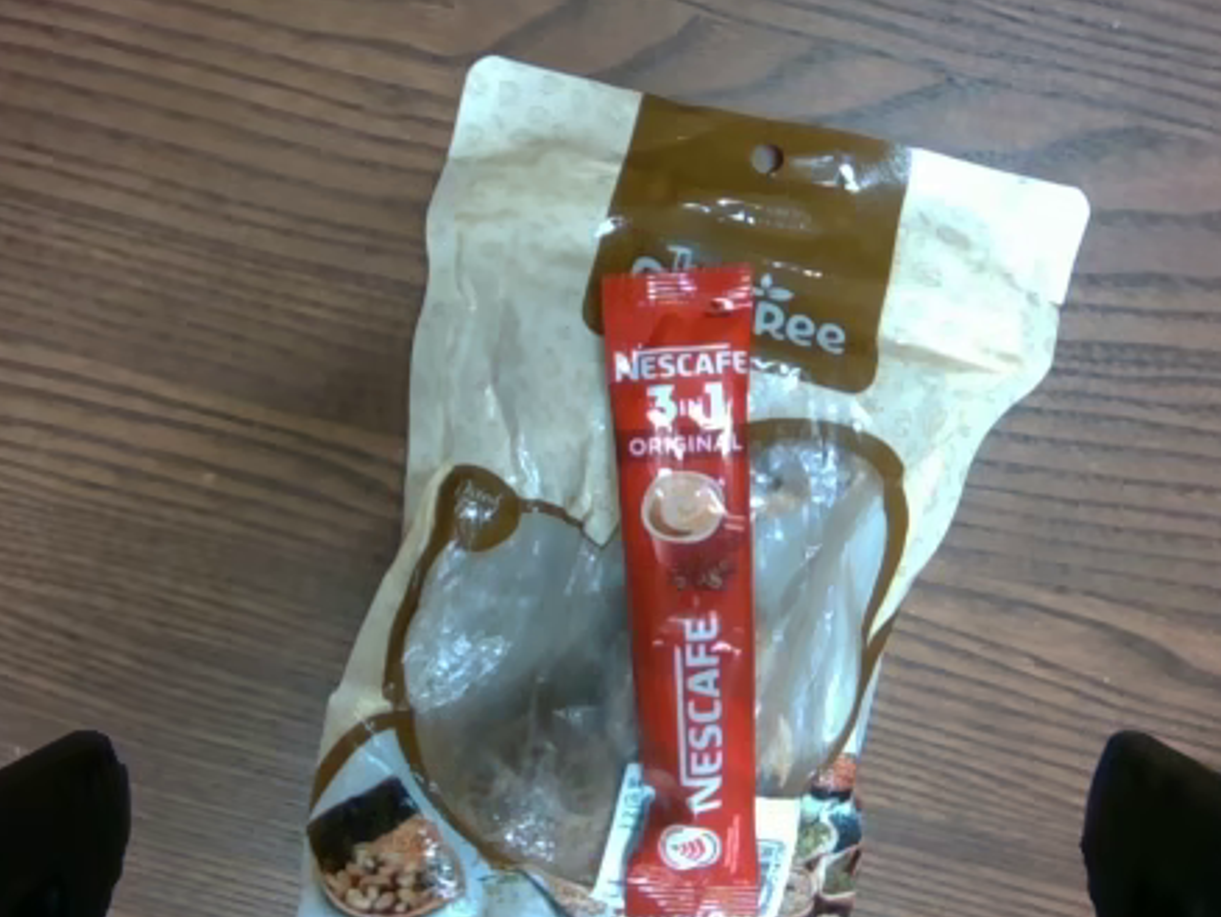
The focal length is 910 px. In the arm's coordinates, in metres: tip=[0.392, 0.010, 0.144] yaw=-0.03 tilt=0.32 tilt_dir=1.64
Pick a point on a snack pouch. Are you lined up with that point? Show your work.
Snack pouch: pixel (907, 249)
Spot straight below the gripper: (606, 540)
Error right in the image ≈ 0.072 m
Error up in the image ≈ 0.069 m
Image right, in the arm's axes = (cos(yaw), sin(yaw)) = (cos(-0.03), sin(-0.03)) = (1.000, -0.030)
Image up, in the arm's axes = (-sin(yaw), cos(yaw)) = (0.030, 1.000)
Move = error right · image right + error up · image up = 0.072 · (1.000, -0.030) + 0.069 · (0.030, 1.000) = (0.074, 0.067) m
New position = tip + move = (0.392, 0.010) + (0.074, 0.067) = (0.466, 0.077) m
Length of the move = √(0.074² + 0.067²) = 0.100 m
Lined up (within 0.02 m)? 0.100 ≥ 0.02, so no
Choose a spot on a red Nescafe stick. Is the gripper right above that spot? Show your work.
Red Nescafe stick: pixel (678, 313)
Spot straight below the gripper: (606, 540)
Error right in the image ≈ 0.016 m
Error up in the image ≈ 0.053 m
Image right, in the arm's axes = (cos(yaw), sin(yaw)) = (cos(-0.03), sin(-0.03)) = (1.000, -0.030)
Image up, in the arm's axes = (-sin(yaw), cos(yaw)) = (0.030, 1.000)
Move = error right · image right + error up · image up = 0.016 · (1.000, -0.030) + 0.053 · (0.030, 1.000) = (0.018, 0.053) m
New position = tip + move = (0.392, 0.010) + (0.018, 0.053) = (0.410, 0.063) m
Length of the move = √(0.018² + 0.053²) = 0.056 m
Lined up (within 0.02 m)? 0.056 ≥ 0.02, so no
